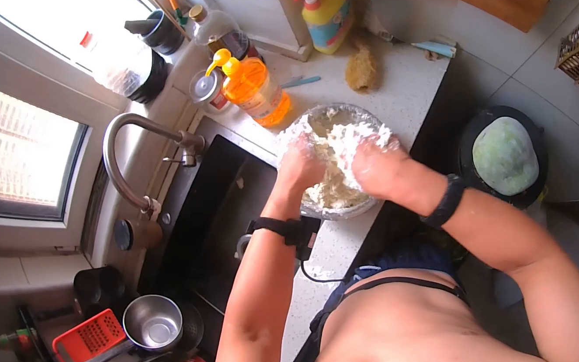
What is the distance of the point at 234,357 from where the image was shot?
0.829 ft

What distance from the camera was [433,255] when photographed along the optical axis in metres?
0.518

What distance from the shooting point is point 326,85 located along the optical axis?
0.645 m

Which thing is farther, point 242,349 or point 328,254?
point 328,254

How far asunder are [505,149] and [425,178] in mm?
315

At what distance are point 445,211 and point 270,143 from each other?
49.1cm

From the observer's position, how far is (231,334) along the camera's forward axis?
281 millimetres

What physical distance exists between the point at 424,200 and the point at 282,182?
0.196 m

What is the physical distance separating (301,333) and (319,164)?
45.0 cm

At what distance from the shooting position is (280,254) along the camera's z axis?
33.4 centimetres

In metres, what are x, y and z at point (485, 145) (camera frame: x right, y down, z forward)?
(0.408, -0.071, 0.450)

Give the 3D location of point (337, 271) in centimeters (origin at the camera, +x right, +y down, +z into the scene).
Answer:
(10.5, 21.1, 58.9)

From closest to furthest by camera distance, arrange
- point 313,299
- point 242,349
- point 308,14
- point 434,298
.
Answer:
point 242,349 → point 434,298 → point 308,14 → point 313,299

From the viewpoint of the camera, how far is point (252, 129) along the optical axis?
0.699m

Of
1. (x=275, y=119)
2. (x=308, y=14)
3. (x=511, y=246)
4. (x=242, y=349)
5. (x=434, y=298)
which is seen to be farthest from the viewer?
(x=275, y=119)

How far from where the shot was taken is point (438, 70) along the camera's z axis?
55.5cm

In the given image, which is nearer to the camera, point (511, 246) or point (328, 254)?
point (511, 246)

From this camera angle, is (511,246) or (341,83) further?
(341,83)

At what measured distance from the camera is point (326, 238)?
0.602 meters

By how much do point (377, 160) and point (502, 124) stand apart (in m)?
0.365

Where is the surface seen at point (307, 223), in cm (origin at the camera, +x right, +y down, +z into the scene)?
(2.5, 6.2, 39.1)

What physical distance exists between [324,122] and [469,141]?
1.203 ft

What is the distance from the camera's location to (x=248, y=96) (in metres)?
0.526
